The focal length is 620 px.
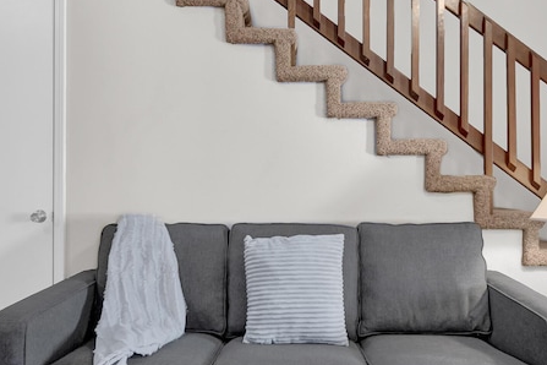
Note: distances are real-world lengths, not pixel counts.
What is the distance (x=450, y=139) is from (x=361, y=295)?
144 cm

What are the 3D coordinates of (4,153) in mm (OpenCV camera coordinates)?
(-1354, -146, 3186)

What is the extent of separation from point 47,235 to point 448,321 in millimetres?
1989

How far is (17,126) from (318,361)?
195cm

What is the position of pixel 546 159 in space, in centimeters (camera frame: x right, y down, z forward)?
(170, -14, 380)

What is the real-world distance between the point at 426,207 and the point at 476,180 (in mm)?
274

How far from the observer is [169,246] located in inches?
107

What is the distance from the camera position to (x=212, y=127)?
3104 mm

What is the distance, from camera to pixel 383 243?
2766 mm

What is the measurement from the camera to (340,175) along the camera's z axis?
10.1 ft

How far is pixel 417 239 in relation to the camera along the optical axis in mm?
2759

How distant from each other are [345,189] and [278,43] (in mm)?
790

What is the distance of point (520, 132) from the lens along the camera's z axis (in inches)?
151

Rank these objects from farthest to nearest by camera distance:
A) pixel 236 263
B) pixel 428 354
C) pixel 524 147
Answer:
pixel 524 147 > pixel 236 263 > pixel 428 354

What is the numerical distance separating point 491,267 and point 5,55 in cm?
264

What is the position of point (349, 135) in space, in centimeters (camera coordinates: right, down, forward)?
(38, -23, 306)

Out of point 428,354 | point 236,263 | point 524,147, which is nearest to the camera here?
point 428,354

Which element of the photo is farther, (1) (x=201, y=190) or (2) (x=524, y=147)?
(2) (x=524, y=147)

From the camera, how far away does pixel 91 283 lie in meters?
2.71

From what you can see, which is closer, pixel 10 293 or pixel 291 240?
pixel 291 240

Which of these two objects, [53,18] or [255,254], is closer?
[255,254]

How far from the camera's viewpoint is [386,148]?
9.90ft

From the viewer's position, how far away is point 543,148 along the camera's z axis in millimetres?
3804
